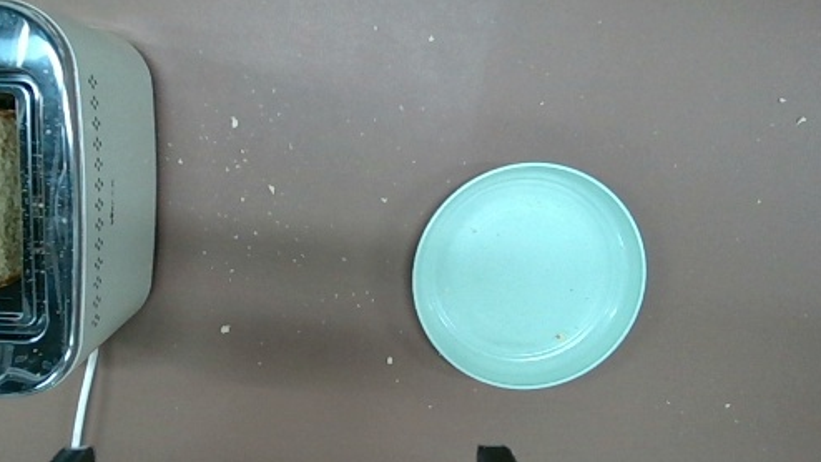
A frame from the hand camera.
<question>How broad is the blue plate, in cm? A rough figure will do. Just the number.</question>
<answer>20</answer>
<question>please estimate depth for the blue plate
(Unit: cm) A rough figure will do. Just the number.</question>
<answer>57</answer>
